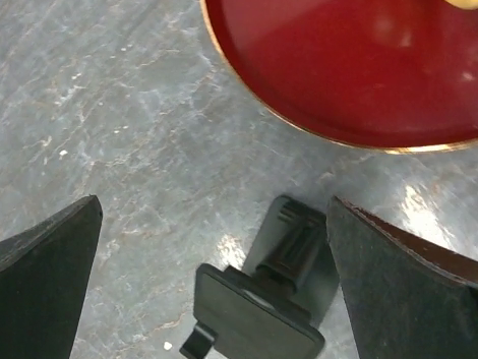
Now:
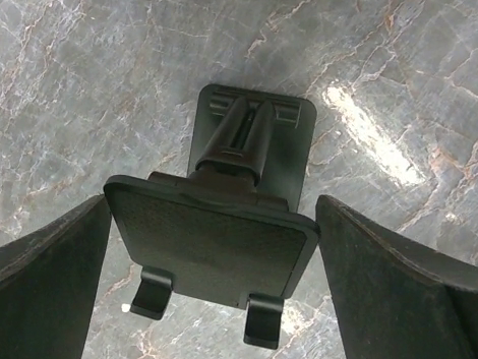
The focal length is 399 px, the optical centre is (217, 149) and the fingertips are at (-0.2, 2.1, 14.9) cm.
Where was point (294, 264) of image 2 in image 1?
out of view
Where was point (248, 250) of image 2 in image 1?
[277, 341]
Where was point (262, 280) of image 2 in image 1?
out of view
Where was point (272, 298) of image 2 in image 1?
out of view
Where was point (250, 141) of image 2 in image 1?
[299, 260]
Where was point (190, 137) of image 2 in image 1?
[257, 230]
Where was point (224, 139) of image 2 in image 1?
[281, 250]
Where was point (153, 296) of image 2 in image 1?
[198, 345]
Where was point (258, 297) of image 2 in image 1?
out of view
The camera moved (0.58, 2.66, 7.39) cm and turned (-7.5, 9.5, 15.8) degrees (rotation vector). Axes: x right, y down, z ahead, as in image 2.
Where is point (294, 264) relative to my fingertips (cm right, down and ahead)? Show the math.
Same point in image 1: out of view, so can't triangulate
Depth by eye ≈ 13.3 cm
Right of the camera = (x - centre x) * depth / focal length = (294 - 217) * 13.3 / 399 = 2.6 cm
Down from the camera = (y - centre y) * depth / focal length = (264 - 149) * 13.3 / 399 = 3.8 cm
Offset = (right, down, depth) - fingertips = (2.6, 3.8, 13.3) - (-0.2, 2.1, 14.9) = (2.8, 1.7, -1.6) cm
Between the fingers? maybe
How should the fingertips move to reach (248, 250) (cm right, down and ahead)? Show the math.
Same point in image 1: (277, 341)
Lens distortion: small, but the point shifts too little to triangulate reliably
Depth by eye ≈ 13.0 cm
Right of the camera = (x - centre x) * depth / focal length = (248 - 217) * 13.0 / 399 = 1.0 cm
Down from the camera = (y - centre y) * depth / focal length = (250 - 149) * 13.0 / 399 = 3.3 cm
Offset = (right, down, depth) - fingertips = (1.0, 3.3, 13.0) - (-0.2, 2.1, 14.9) = (1.2, 1.2, -1.9) cm
Between the fingers? yes
